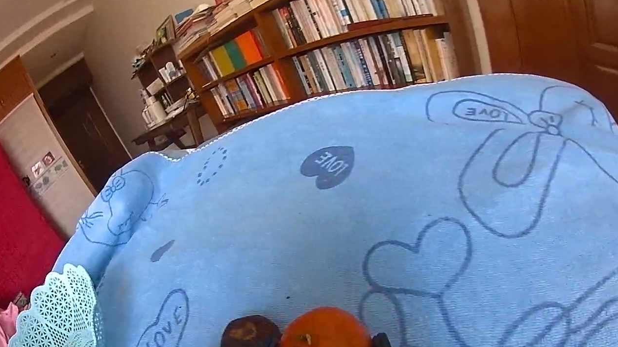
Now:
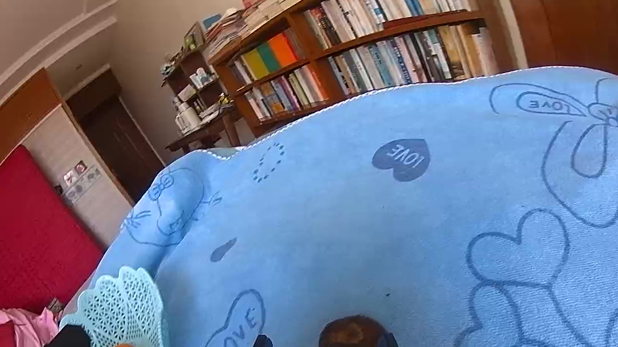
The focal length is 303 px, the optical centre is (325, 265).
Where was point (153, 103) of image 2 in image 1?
[123, 95]
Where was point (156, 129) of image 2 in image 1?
[124, 122]
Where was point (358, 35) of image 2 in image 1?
[323, 36]
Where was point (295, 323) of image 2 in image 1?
[211, 321]
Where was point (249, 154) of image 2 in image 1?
[196, 157]
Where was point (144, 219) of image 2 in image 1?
[97, 219]
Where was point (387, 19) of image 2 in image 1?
[352, 21]
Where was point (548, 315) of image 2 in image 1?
[434, 324]
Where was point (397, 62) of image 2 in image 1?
[360, 64]
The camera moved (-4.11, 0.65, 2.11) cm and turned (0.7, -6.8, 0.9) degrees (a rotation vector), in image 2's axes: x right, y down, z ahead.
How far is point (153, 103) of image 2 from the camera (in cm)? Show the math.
Match in image 1: (123, 95)
Lens distortion: too large to triangulate
Estimated depth ≈ 320.2 cm
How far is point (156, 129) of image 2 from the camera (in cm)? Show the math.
Match in image 1: (124, 122)
Lens distortion: too large to triangulate
Estimated depth ≈ 384.3 cm
